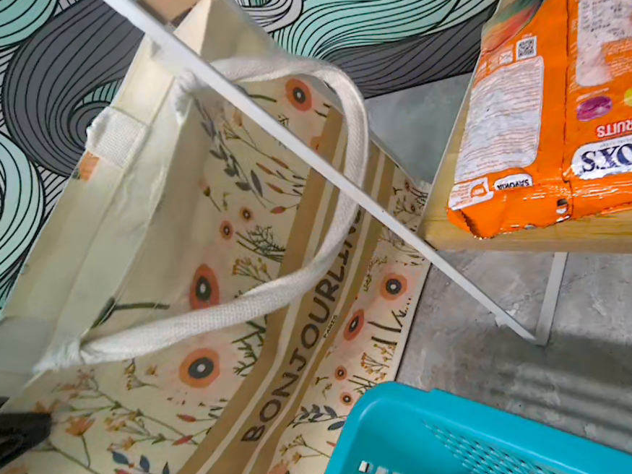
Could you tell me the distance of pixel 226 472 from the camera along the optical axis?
41.1 cm

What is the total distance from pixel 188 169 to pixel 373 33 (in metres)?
0.45

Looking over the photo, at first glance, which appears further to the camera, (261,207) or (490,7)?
(490,7)

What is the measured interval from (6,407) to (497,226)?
0.27 metres

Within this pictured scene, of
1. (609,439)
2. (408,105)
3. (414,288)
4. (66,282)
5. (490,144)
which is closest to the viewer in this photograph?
(490,144)

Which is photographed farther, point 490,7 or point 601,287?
point 490,7

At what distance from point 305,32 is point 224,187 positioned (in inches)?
19.19

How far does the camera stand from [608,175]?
0.628 ft

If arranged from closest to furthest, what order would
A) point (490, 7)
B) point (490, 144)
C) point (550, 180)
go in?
point (550, 180), point (490, 144), point (490, 7)

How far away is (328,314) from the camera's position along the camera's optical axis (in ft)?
1.50

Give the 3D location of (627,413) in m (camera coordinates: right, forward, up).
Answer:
(0.209, 0.291, -0.113)

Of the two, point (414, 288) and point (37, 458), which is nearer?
point (37, 458)

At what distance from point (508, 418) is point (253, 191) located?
0.23 meters

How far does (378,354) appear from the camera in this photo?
1.541 ft

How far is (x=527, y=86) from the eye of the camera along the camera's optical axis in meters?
0.24

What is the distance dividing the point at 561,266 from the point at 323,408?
0.24 meters

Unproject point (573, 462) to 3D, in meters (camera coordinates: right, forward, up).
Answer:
(0.123, 0.214, -0.103)

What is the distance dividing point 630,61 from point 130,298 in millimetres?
290

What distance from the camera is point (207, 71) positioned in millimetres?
219

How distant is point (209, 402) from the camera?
1.246 feet

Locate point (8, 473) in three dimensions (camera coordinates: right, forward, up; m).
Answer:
(-0.158, 0.316, -0.119)

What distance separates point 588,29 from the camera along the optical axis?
8.51 inches

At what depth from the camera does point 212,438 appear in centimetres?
39.2
